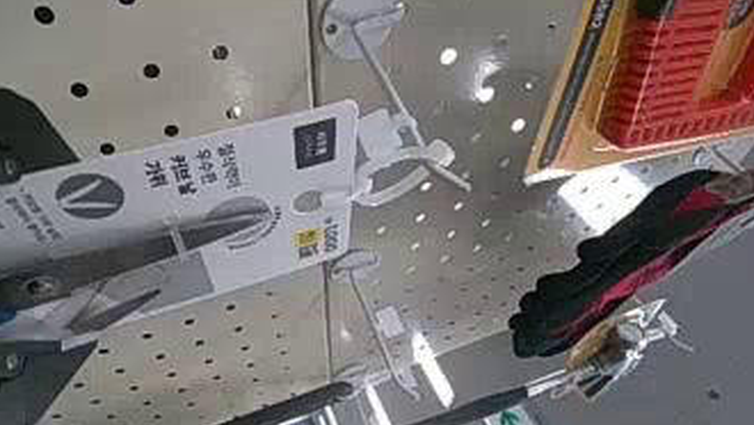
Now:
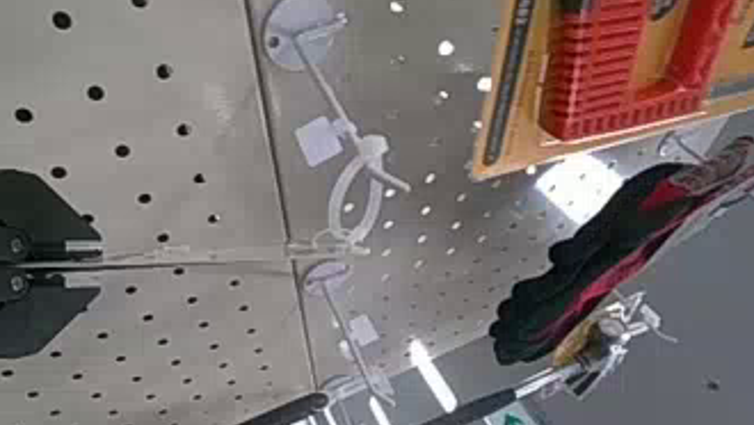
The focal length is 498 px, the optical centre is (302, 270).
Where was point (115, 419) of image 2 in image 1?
[135, 394]
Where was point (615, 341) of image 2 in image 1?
[632, 346]
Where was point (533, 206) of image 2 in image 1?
[562, 208]
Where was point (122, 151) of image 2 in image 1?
[171, 131]
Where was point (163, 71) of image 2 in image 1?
[218, 53]
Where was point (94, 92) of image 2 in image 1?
[150, 70]
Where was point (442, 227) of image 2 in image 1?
[471, 224]
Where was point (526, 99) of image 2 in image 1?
[589, 104]
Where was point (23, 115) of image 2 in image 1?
[80, 90]
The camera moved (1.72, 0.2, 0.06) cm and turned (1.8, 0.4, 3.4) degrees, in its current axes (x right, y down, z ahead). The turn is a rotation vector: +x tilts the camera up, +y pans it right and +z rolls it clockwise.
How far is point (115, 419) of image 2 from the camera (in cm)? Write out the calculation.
Match in image 1: (135, 394)
Lens distortion: small
Without the rotation = (135, 394) rotated by (-1.8, -0.4, -3.4) degrees = (138, 421)
Parallax in x = 138 - 115 = 23 px
Pixels from centre = 138 - 302 = -164 px
Depth = (focal length × move right - pixels from centre × move ahead) / parallax = (498 × 1.72 - (-164) × 0.06) / 23 = (856.56 - (-9.84)) / 23 = 866.4 / 23 = 37.7 cm
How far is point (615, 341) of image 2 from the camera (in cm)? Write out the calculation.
Match in image 1: (632, 346)
Lens distortion: small
Without the rotation = (632, 346) rotated by (-1.8, -0.4, -3.4) degrees = (633, 342)
Parallax in x = 633 - 615 = 18 px
Pixels from centre = 633 - 302 = 331 px
Depth = (focal length × move right - pixels from centre × move ahead) / parallax = (498 × 1.72 - 331 × 0.06) / 18 = (856.56 - 19.86) / 18 = 836.7 / 18 = 46.5 cm
